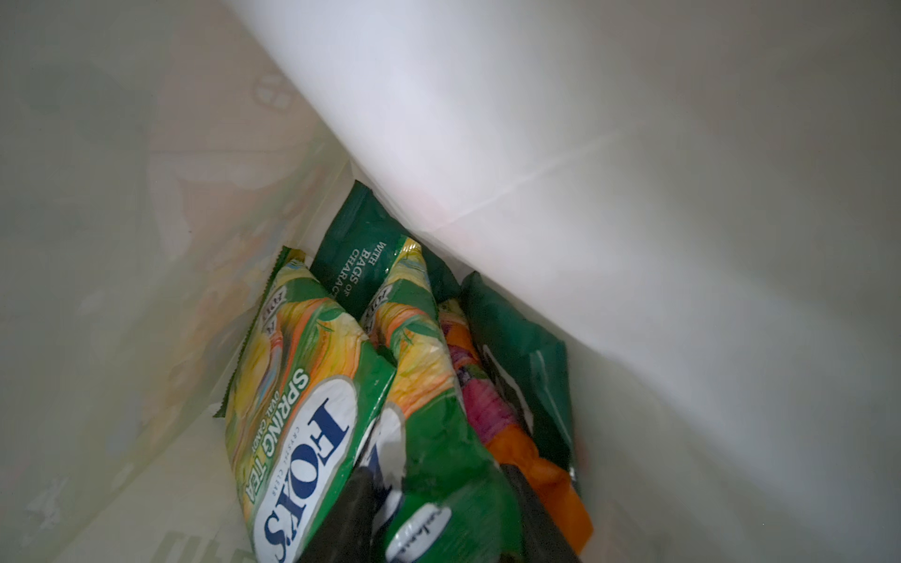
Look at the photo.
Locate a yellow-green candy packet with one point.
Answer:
(301,414)
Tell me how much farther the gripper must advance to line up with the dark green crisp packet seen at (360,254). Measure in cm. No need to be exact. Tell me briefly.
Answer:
Something like 15 centimetres.
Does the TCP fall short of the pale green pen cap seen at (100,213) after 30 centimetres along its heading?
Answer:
There isn't a pale green pen cap in this view.
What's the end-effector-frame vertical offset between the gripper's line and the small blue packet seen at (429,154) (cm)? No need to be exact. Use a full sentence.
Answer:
I can't tell, because I don't see any small blue packet.
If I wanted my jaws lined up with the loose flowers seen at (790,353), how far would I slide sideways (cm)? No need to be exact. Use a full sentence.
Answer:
I don't see the loose flowers anywhere in the frame.
